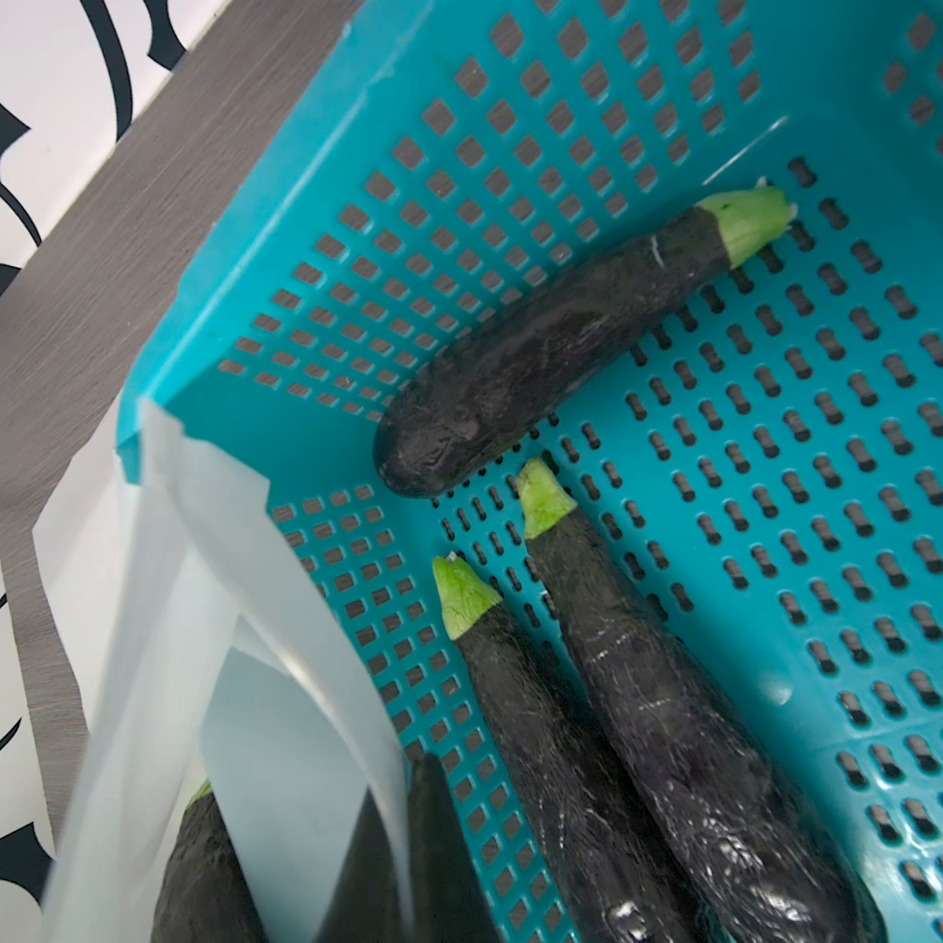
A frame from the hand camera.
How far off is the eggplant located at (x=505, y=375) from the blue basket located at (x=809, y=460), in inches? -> 3.8 in
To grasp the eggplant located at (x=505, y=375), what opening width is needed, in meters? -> 0.030 m
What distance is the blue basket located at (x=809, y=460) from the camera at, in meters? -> 0.161 m
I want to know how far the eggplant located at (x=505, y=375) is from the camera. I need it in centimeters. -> 17.5 cm
